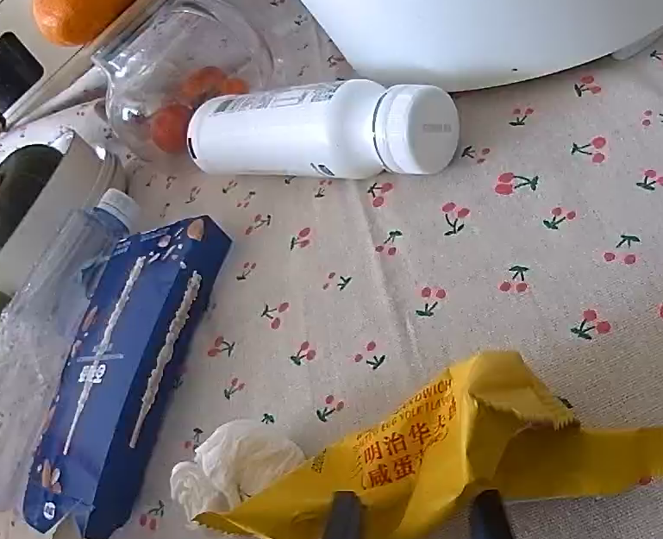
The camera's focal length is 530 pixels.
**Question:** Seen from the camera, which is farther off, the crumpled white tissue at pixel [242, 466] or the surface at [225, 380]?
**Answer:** the surface at [225, 380]

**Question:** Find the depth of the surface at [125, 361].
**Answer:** 9.6 inches

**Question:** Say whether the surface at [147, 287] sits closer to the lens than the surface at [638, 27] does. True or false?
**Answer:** false

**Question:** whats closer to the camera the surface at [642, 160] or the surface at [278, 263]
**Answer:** the surface at [642, 160]

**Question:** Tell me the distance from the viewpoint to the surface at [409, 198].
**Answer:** 9.2 inches

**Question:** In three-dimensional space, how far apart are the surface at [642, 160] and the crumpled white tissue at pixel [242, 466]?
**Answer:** 7.2 inches

